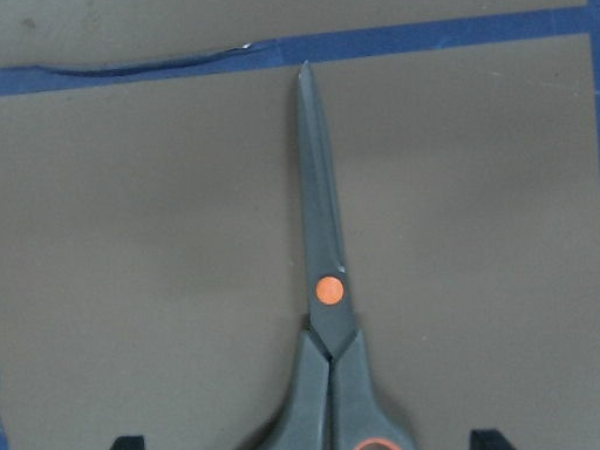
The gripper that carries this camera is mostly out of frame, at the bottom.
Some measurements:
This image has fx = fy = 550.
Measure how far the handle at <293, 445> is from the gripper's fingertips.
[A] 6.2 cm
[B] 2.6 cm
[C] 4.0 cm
C
